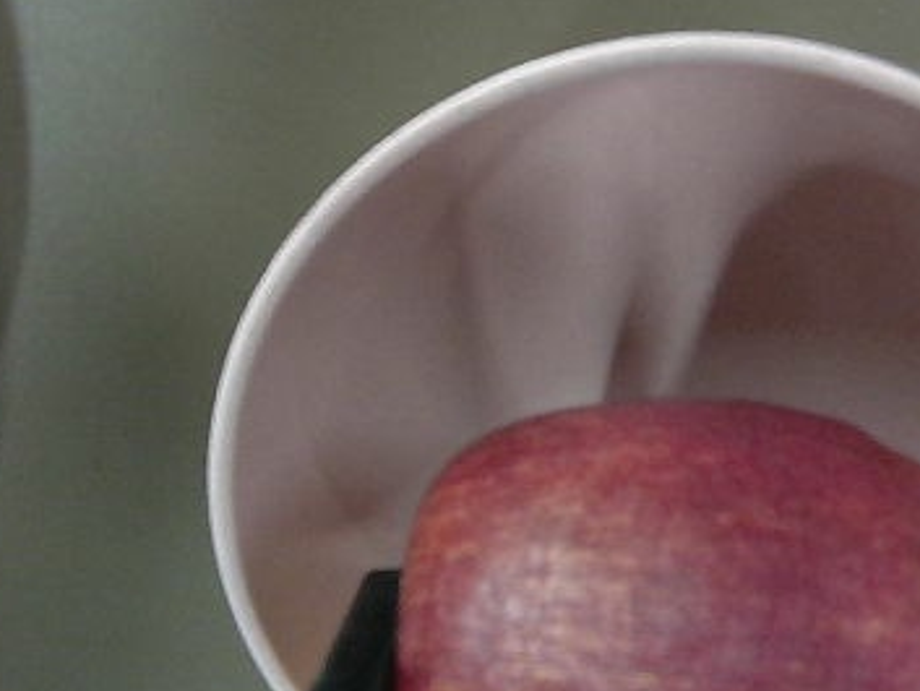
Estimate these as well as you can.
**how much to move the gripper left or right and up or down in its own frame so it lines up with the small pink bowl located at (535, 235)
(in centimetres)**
Left: 2.4 centimetres and up: 4.6 centimetres.

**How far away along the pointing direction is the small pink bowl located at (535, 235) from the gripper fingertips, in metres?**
About 0.045 metres.

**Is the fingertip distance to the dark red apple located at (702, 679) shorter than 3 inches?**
Yes.

